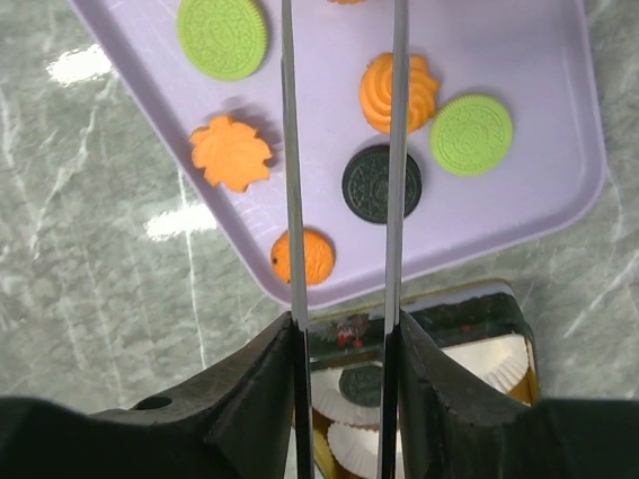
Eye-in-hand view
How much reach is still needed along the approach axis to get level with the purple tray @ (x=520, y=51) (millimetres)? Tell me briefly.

Roughly 144 millimetres.

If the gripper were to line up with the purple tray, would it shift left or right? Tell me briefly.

Right!

